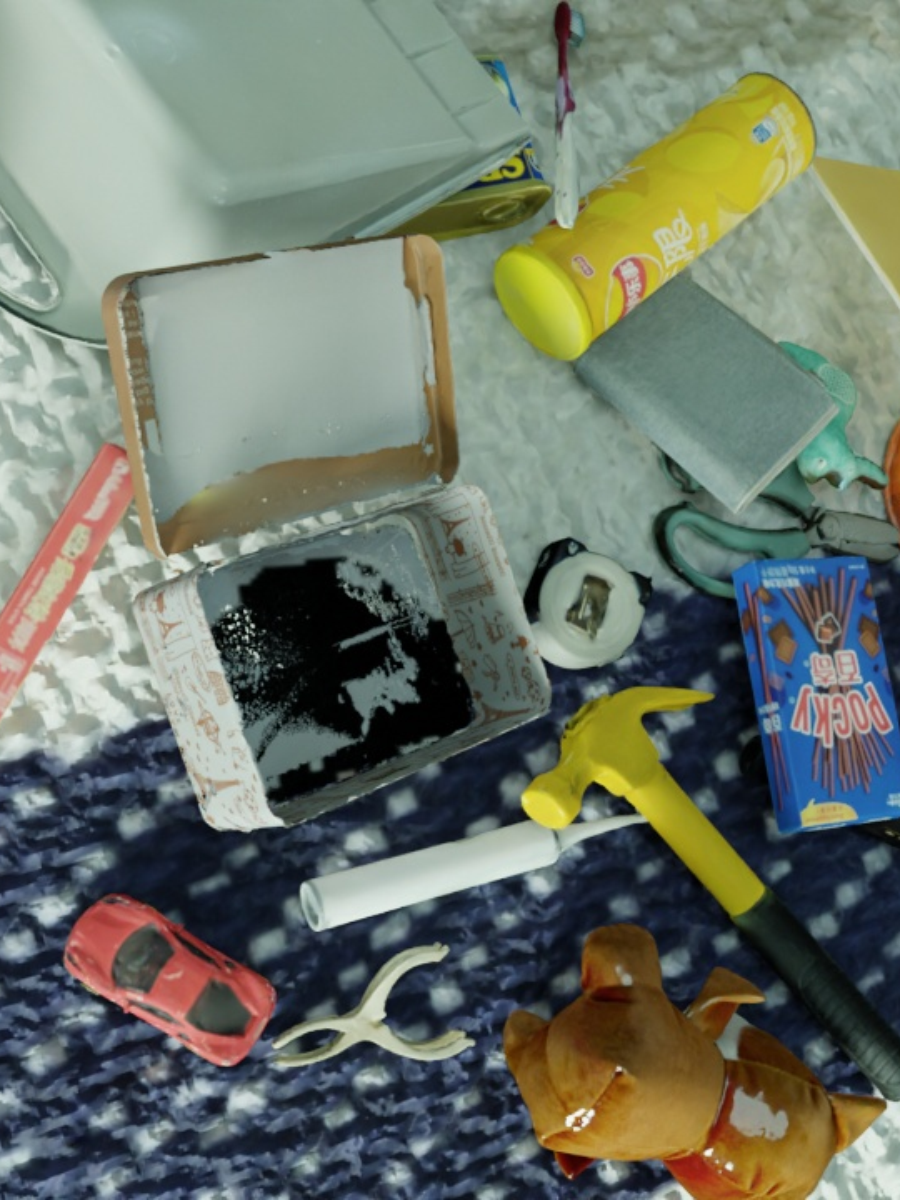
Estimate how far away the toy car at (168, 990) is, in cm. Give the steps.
Opposite edges: (76, 920), (262, 1033)
Real size parallel to the image plane ≈ 10.7 cm
Size in the image = √((262 − 76)² + (1033 − 920)²) = 218 px
Focal length ≈ 1530 px
Distance = focal length × real size / size in the image = 1530 × 10.7 / 218 = 75.1 cm
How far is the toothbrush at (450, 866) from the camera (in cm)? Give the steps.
Opposite edges: (299, 910), (643, 815)
Real size parallel to the image plane ≈ 19.2 cm
Size in the image = √((643 − 299)² + (910 − 815)²) = 357 px
Distance = focal length × real size / size in the image = 1530 × 19.2 / 357 = 82.3 cm
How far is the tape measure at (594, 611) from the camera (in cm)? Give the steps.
Opposite edges: (572, 538), (572, 669)
Real size parallel to the image plane ≈ 7.4 cm
Size in the image = 669 − 538 = 131 px
Distance = focal length × real size / size in the image = 1530 × 7.4 / 131 = 86.4 cm
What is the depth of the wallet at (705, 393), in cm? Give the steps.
Opposite edges: (626, 314), (791, 464)
Real size parallel to the image plane ≈ 13.1 cm
Size in the image = √((791 − 626)² + (464 − 314)²) = 223 px
Distance = focal length × real size / size in the image = 1530 × 13.1 / 223 = 89.9 cm
